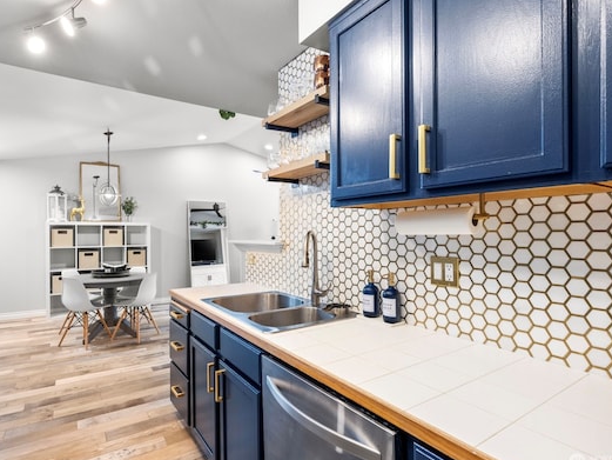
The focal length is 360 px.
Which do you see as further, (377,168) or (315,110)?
(315,110)

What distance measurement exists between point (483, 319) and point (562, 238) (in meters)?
0.38

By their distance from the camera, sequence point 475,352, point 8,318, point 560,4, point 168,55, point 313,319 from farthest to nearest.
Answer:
point 8,318, point 168,55, point 313,319, point 475,352, point 560,4

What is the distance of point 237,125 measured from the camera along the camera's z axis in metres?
5.91

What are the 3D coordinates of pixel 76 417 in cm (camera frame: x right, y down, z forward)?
(-165, 135, 246)

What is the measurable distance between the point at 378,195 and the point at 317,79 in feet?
2.74

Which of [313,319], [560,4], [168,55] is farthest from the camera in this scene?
[168,55]

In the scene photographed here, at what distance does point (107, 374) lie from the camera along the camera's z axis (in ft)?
10.5

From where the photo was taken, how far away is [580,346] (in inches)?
43.7

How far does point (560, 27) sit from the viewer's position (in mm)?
870

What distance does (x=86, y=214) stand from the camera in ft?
18.9

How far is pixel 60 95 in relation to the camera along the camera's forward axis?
3.44 metres

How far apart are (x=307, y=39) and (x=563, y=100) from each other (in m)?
1.23

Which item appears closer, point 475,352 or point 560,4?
point 560,4

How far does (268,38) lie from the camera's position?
2149 mm

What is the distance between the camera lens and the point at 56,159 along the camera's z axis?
5576 millimetres

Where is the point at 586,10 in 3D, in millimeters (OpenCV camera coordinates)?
(614, -484, 840)

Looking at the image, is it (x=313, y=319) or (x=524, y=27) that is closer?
(x=524, y=27)

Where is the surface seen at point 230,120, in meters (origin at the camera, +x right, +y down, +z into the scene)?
(-1.19, -1.71, 5.54)

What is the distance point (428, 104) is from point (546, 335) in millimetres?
814

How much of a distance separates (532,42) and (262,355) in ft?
4.22

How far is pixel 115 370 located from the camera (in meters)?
3.31

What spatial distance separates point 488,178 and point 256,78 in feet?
6.93
